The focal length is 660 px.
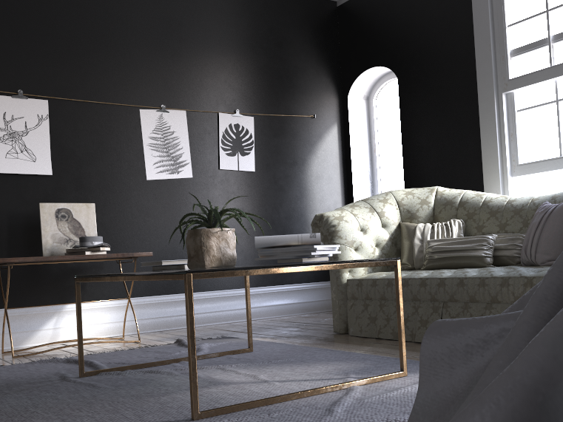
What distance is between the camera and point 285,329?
5.49 meters

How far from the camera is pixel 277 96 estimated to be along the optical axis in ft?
23.1

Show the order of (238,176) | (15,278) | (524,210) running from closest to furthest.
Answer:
(524,210) → (15,278) → (238,176)

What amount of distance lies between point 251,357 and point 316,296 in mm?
3152

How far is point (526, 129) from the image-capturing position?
543 centimetres

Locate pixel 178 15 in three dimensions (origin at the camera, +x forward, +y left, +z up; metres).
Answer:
(6.52, 0.99, 1.89)

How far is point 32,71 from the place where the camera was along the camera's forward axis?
5.72 metres

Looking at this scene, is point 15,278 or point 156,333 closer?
point 15,278

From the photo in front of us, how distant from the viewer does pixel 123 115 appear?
6.12 metres

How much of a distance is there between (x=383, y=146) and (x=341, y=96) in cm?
75

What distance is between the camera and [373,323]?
4.58 metres

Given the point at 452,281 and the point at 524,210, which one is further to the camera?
the point at 524,210

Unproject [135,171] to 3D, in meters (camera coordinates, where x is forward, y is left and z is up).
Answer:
(6.12, 1.33, 0.36)

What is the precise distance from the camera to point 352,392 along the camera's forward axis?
2700 mm

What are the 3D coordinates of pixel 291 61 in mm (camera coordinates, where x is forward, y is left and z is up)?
(7203, -109, 1617)

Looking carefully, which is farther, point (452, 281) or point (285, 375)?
point (452, 281)

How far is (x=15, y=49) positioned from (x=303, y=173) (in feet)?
9.88

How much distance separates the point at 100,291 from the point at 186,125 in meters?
1.78

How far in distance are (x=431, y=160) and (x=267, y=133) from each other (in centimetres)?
174

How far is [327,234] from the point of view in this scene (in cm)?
504

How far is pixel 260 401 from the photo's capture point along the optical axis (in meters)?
2.58

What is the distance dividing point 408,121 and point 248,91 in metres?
1.67

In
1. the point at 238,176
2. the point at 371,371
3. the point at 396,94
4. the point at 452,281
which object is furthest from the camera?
the point at 396,94
